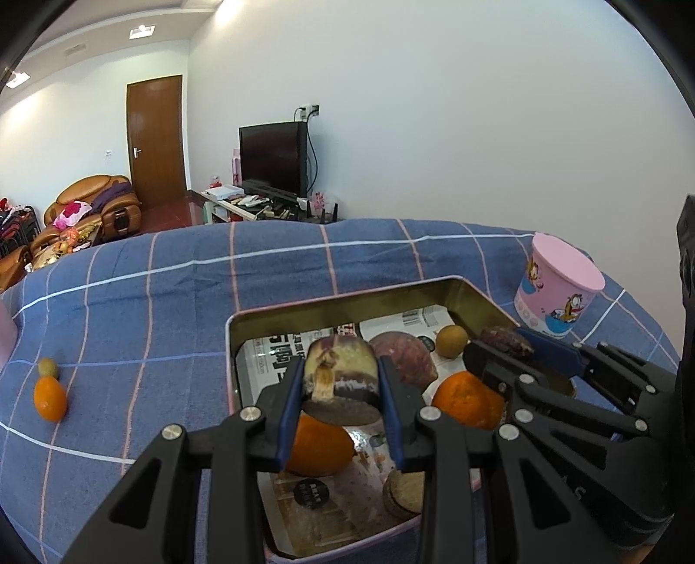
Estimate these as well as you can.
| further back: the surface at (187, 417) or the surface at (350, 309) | surface at (350, 309) |
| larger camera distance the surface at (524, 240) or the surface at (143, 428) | surface at (524, 240) |
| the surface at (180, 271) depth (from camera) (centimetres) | 21.4 |
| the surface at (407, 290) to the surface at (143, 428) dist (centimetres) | 22.9 |
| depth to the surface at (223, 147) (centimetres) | 220.0 |
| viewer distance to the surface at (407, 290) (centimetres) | 21.5 |
